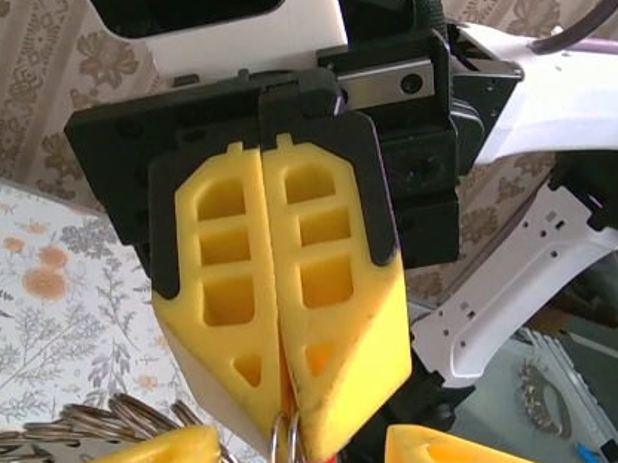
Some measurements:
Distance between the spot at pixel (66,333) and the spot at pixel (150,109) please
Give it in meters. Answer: 0.443 m
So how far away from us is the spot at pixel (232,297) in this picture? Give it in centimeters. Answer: 11.6 cm
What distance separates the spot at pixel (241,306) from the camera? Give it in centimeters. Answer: 11.6 cm
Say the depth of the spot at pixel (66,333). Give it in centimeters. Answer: 52.5 cm
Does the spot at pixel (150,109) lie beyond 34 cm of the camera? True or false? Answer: False
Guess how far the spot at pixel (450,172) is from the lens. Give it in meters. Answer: 0.167 m
